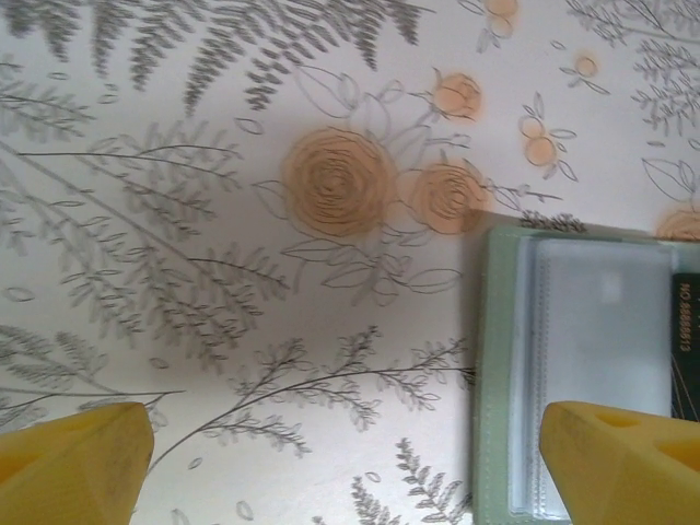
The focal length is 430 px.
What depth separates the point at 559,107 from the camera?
0.167 meters

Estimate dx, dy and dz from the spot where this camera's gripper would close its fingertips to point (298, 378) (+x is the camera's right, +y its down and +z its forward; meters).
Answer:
(-0.020, 0.004, 0.049)

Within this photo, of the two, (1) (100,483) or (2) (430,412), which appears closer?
(1) (100,483)

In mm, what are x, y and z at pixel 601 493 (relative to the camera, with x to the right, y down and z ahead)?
(46, 43, 78)

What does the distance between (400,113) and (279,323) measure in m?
0.087

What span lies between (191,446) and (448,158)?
0.436ft

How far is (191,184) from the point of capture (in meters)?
0.142

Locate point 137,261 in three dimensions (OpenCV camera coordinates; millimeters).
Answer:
(-70, 0, 138)

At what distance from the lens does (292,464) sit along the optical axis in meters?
0.140

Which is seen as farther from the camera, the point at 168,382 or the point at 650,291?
the point at 650,291

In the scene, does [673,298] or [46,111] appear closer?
[46,111]

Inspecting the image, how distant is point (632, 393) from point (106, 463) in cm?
16.4

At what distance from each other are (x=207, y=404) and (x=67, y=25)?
0.134 metres

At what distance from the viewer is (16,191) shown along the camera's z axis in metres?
0.134

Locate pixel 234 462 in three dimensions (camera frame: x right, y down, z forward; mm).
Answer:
(-39, 64, 137)

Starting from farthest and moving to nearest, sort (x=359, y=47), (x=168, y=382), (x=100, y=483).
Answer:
(x=359, y=47) > (x=168, y=382) > (x=100, y=483)

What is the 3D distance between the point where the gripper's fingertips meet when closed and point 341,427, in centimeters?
5.4

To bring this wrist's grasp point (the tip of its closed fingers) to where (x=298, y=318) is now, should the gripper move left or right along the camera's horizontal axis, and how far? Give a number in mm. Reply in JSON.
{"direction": "left", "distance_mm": 21}

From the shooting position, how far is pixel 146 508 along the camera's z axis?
0.432ft

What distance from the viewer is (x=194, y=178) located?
0.143 metres

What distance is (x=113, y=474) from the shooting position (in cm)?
7.6

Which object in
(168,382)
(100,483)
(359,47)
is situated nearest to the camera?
(100,483)

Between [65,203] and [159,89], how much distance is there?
49 millimetres

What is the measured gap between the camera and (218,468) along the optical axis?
13.6 cm

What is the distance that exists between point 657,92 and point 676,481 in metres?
0.172

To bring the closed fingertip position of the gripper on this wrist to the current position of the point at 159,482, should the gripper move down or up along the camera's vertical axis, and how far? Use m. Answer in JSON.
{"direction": "down", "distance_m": 0.035}

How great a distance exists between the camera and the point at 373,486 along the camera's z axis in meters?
0.143
